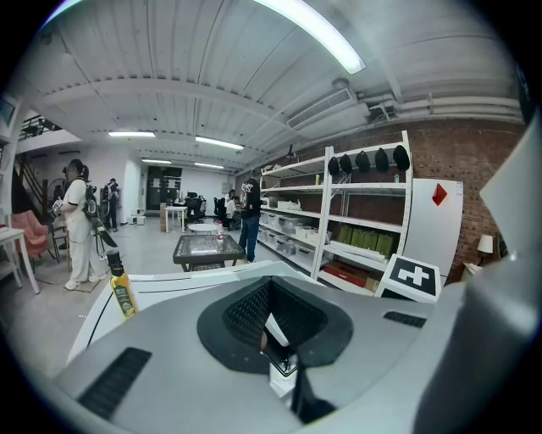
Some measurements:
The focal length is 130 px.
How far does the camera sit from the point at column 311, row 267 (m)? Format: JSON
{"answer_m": 1.91}
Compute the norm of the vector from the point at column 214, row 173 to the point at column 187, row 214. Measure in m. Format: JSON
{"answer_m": 2.96}
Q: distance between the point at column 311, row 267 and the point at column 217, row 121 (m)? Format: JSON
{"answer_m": 3.61}
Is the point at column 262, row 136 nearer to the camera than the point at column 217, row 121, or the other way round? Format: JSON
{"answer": "point at column 217, row 121"}
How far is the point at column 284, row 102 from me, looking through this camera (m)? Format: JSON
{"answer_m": 1.80}
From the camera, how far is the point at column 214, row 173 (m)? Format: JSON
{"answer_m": 5.84}
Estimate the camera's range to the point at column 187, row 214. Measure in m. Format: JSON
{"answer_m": 3.71}
